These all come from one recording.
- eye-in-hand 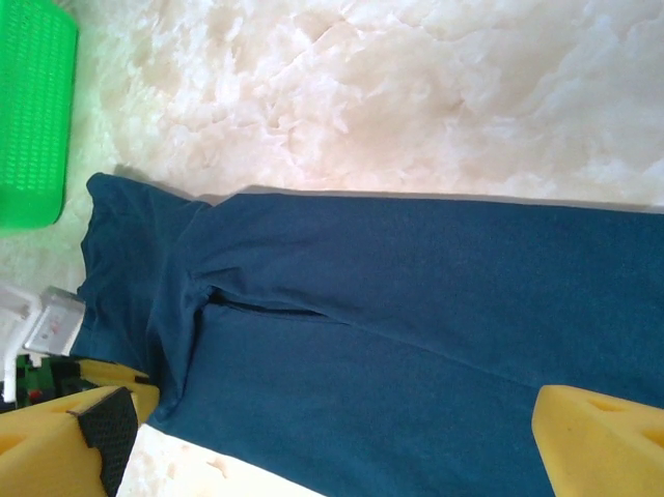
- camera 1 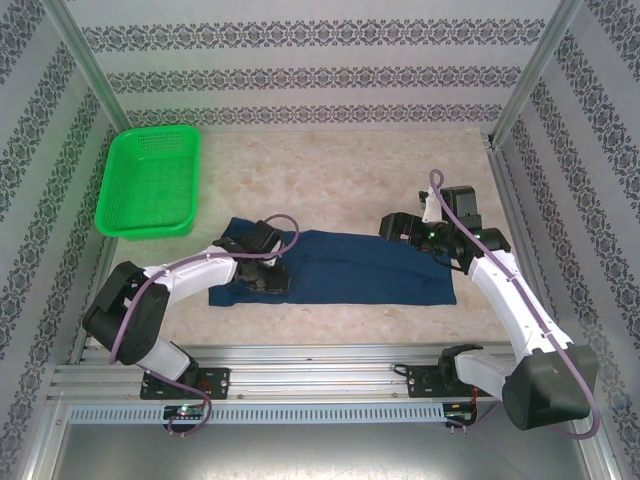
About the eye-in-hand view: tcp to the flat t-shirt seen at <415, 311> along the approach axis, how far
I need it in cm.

14.7cm more.

